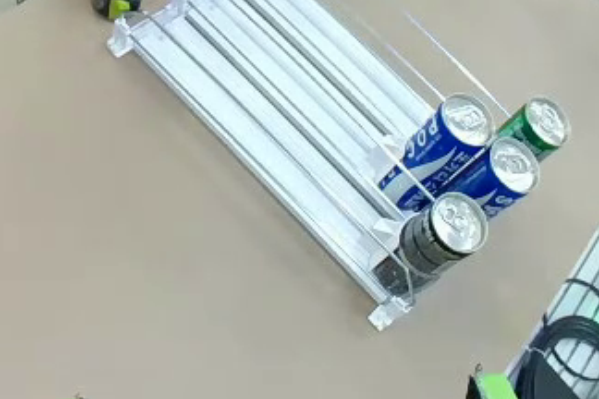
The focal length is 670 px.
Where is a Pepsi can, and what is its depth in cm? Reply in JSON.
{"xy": [457, 132], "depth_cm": 52.7}
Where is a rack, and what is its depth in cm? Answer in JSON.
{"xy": [304, 91], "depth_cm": 67.2}
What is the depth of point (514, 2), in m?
0.846
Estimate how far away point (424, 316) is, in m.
0.612
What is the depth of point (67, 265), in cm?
54.7
